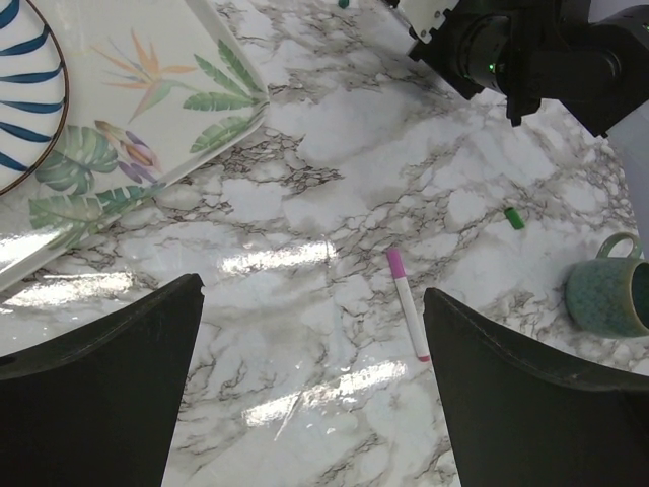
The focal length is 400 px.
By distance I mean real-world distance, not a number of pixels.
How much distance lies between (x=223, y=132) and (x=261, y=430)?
10.39 inches

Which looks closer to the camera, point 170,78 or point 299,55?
point 170,78

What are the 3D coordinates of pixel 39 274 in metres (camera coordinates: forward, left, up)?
(0.286, 0.210, -0.019)

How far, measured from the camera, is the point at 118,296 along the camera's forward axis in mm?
305

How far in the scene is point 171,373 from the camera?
0.122 m

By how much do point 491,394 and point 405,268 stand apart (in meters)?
0.348

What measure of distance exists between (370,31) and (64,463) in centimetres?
49.4

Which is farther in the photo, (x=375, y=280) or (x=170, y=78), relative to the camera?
(x=375, y=280)

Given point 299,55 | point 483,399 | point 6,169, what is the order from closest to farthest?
1. point 483,399
2. point 6,169
3. point 299,55

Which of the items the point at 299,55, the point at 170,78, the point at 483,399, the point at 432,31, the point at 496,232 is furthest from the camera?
the point at 496,232

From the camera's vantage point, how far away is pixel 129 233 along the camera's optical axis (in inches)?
12.41

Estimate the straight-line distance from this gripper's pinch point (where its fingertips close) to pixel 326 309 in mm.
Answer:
237

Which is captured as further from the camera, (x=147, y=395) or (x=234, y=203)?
(x=234, y=203)

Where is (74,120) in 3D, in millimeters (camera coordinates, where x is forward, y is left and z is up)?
(303, 195, 99)

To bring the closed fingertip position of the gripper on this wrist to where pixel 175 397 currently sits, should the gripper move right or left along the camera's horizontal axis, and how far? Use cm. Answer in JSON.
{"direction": "left", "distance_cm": 4.2}

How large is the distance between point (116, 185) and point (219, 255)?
0.098 meters

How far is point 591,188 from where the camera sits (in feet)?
2.023

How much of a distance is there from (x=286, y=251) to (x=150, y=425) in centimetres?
27.0

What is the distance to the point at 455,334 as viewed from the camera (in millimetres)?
111

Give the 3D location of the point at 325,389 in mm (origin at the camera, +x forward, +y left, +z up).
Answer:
(371, 2, -131)

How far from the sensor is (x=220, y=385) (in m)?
0.330

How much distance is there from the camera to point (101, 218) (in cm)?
30.2

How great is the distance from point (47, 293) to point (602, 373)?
0.332 meters

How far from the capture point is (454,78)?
0.410 m

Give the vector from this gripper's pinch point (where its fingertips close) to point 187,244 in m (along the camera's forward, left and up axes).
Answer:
(0.185, 0.112, 0.022)

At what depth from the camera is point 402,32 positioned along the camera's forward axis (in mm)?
481

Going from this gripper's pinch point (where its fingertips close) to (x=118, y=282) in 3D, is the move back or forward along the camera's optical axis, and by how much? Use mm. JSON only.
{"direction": "forward", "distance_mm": 158}
